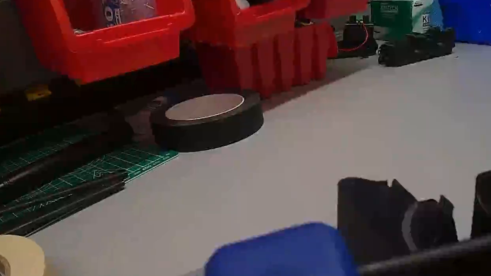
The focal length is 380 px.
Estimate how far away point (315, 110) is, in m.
0.40
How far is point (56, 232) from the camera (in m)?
0.24
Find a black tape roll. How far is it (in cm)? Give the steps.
Pixel: (225, 118)
Edge pixels: (152, 132), (262, 112)
Size in the image = √((262 - 152)² + (132 - 112)²) = 112 px
Actual size ≈ 10.4 cm
Depth = focal length · actual size / size in the image = 380 · 10.4 / 112 = 35.3 cm
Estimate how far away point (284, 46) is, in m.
0.45
